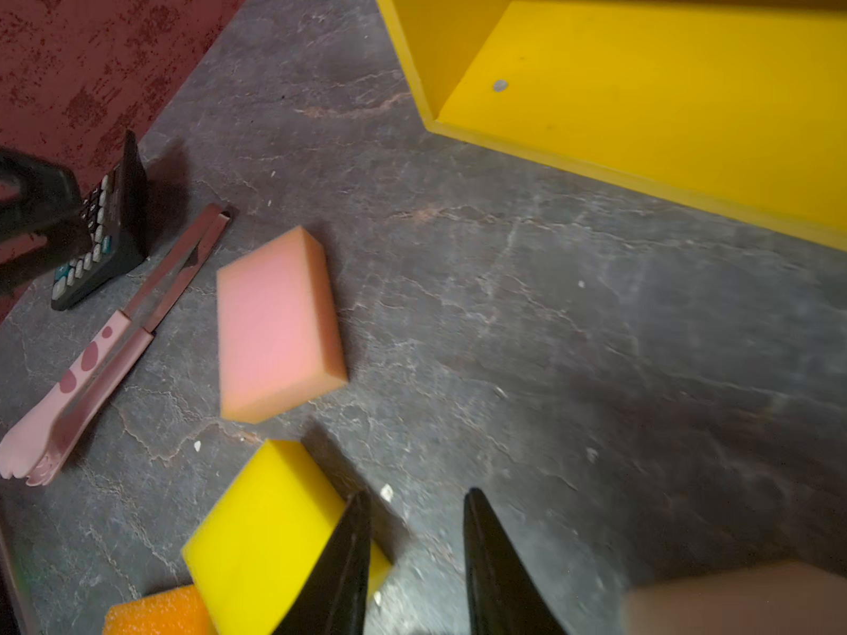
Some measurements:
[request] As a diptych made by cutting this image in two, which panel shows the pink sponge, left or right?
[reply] left
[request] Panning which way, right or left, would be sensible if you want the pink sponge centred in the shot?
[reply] left
